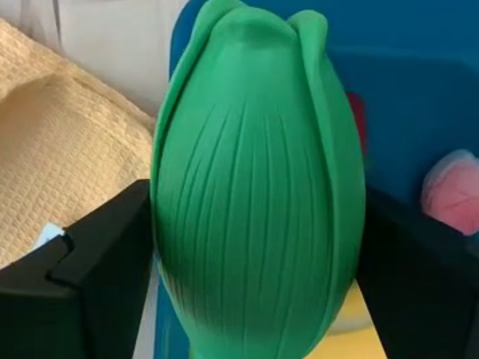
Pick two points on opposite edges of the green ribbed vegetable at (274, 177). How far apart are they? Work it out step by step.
True size ≈ 4.2 cm
Opposite edges: (151, 177), (363, 177)
Size in pixels = 363 - 151 = 212 px
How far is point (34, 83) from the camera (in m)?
0.170
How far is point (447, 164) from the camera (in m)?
0.154
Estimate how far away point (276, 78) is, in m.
0.076
